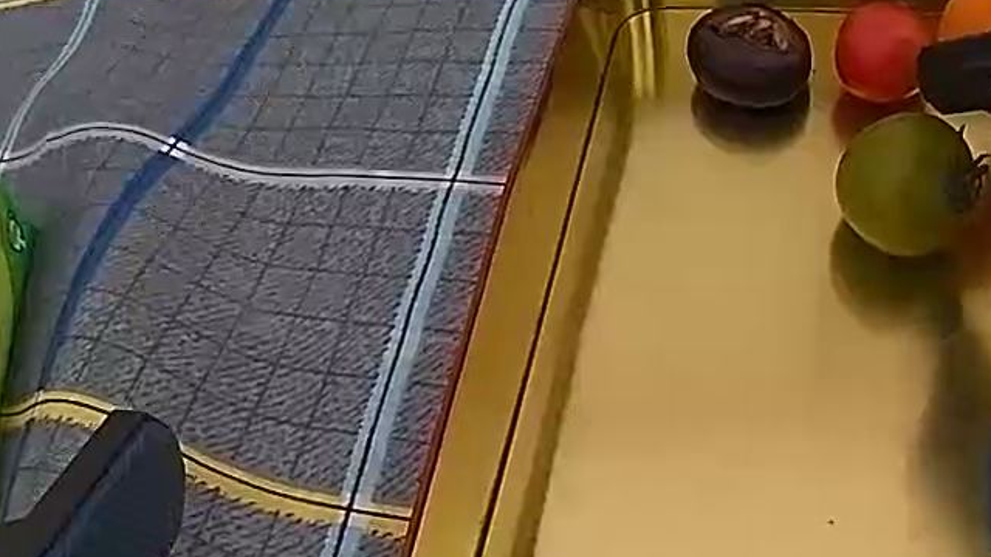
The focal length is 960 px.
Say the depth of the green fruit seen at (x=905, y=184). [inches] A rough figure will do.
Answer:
About 9 in from the camera.
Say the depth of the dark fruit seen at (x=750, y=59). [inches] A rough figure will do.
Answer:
About 11 in from the camera.
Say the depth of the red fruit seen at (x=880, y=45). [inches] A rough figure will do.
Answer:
About 11 in from the camera.
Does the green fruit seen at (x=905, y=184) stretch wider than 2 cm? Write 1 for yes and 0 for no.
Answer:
1
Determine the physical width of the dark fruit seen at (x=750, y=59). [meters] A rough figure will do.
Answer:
0.04 m wide.
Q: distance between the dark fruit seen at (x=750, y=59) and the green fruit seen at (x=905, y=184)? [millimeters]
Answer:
Roughly 72 mm.
